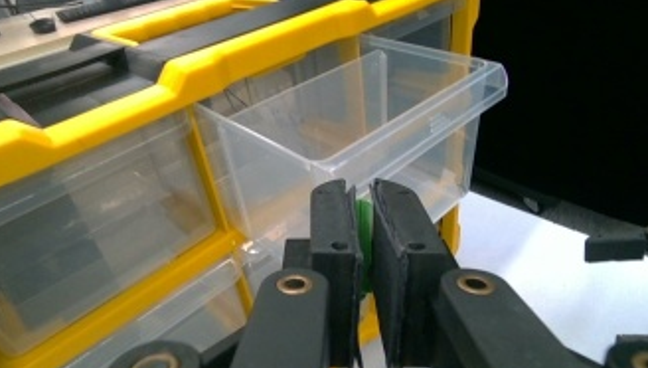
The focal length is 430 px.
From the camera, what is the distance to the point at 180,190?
0.219m

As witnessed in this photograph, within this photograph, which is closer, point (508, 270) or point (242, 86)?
point (242, 86)

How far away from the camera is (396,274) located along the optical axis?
8.0cm

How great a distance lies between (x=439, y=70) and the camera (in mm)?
235

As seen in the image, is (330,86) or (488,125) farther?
(488,125)

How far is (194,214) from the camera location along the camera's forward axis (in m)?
0.230

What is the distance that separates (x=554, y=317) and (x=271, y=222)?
353mm

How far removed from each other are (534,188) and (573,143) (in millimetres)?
222

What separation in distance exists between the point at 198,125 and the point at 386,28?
0.469 ft

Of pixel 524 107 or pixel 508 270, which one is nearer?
pixel 508 270

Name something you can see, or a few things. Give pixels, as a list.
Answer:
- open drawer (372,123)

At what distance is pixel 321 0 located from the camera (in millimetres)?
266

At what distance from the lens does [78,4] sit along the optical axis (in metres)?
1.556

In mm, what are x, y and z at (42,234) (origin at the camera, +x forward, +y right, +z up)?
(179, -120, -21)

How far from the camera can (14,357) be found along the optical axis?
0.614 feet

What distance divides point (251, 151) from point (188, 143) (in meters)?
0.049

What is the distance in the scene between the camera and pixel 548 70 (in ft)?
3.806

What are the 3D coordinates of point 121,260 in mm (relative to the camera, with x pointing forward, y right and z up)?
(209, -100, -38)
